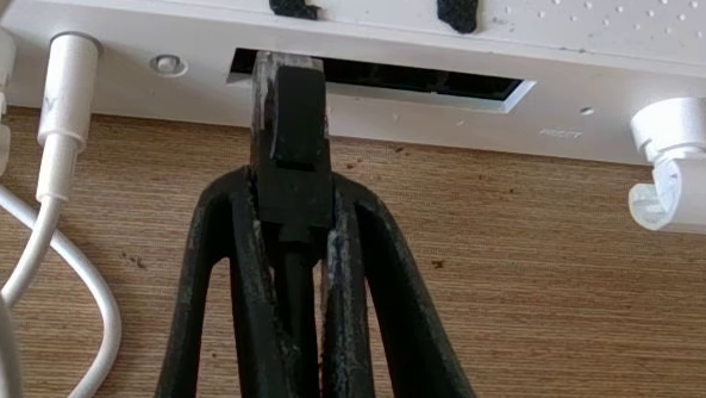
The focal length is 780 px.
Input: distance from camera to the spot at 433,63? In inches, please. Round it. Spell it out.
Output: five inches
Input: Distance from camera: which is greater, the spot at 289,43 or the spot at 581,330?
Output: the spot at 581,330
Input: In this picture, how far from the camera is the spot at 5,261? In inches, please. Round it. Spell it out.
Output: five inches
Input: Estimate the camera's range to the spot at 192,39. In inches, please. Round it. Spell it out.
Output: five inches
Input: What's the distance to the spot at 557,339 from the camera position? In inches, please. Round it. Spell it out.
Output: six inches
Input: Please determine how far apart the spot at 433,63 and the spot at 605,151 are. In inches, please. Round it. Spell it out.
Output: two inches
